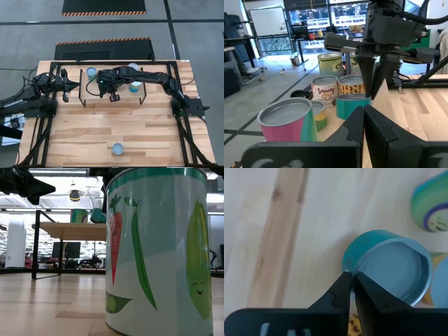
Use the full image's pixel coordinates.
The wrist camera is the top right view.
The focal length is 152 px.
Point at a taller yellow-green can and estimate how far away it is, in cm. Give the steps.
Location: (330, 63)
Edge pixels: (319, 66), (341, 64)
Apparent size = √((341 − 319)² + (66 − 64)²) = 22 px
True size ≈ 5.8 cm
Depth = focal length × true size ÷ apparent size = 152 × 5.8 ÷ 22 = 40.1 cm
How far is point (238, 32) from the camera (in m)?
3.830
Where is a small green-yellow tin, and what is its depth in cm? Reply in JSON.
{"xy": [320, 114], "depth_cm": 26.8}
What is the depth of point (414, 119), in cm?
51.2
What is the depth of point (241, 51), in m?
4.048
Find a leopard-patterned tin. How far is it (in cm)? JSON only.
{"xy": [352, 85], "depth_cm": 31.1}
